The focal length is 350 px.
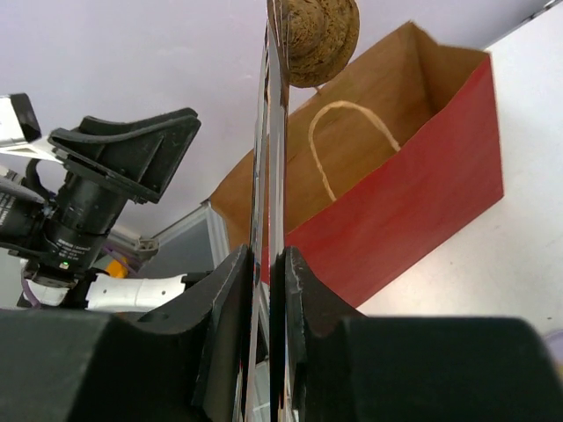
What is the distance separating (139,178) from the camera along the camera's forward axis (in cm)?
30.8

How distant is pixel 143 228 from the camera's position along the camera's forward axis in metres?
0.85

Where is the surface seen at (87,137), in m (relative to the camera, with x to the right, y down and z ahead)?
(-0.162, -0.066, 0.285)

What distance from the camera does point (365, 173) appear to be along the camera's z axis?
0.53 meters

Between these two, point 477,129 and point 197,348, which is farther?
point 477,129

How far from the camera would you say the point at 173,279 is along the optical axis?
1.842ft

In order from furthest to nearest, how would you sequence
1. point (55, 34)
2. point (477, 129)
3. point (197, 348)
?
point (55, 34)
point (477, 129)
point (197, 348)

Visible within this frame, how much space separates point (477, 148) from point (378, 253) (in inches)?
6.52

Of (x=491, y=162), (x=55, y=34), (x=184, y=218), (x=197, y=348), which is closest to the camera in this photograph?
(x=197, y=348)

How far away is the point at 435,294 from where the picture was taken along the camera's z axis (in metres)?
0.49

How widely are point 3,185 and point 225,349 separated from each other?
346 mm

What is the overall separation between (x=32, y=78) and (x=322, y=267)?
53.4cm

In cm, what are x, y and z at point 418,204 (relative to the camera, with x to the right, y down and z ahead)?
(15.8, -1.4, 39.7)

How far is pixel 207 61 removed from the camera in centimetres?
57.6

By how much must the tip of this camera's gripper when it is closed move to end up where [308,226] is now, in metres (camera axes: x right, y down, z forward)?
(0.032, -0.007, 0.184)

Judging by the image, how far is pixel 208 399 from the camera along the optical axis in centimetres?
6.7

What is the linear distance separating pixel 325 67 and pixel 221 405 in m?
0.15

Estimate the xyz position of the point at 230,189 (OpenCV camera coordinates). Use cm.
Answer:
(-6.5, -3.3, 43.2)

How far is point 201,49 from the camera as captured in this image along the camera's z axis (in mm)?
560

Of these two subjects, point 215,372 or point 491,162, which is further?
point 491,162

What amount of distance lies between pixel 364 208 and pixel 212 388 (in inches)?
11.90

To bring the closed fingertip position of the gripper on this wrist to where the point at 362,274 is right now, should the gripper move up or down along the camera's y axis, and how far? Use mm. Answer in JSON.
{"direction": "down", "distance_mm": 62}

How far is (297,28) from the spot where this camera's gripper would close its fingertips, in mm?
105

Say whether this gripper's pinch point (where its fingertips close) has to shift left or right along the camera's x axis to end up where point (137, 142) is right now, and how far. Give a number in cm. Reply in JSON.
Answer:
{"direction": "left", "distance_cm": 12.1}

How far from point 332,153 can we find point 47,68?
456mm

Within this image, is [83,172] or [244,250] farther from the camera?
[83,172]

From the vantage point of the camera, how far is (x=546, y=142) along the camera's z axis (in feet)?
1.67
